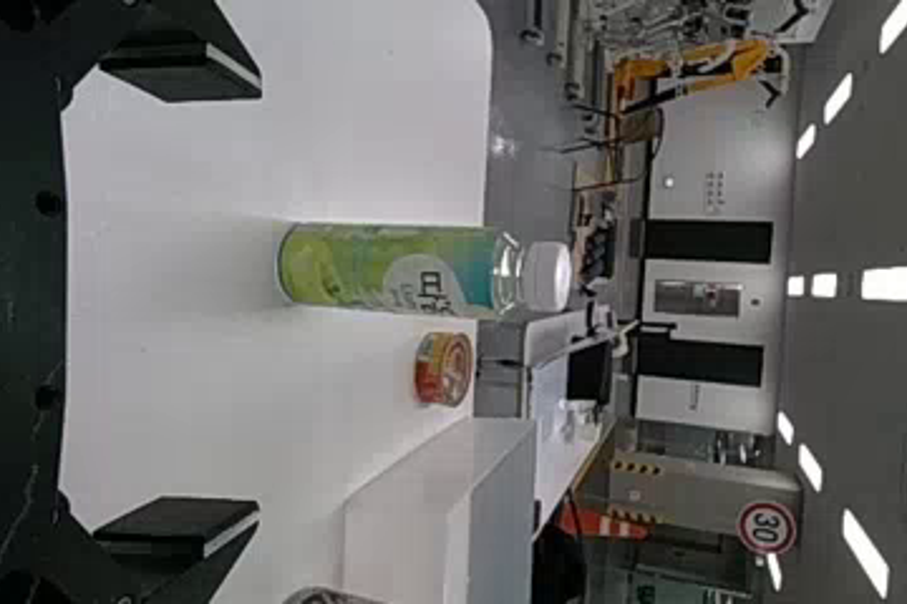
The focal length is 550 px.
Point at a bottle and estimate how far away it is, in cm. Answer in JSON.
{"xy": [394, 268], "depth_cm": 31.5}
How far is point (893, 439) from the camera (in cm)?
433.0
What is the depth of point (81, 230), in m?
0.229
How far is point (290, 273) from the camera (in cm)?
33.6
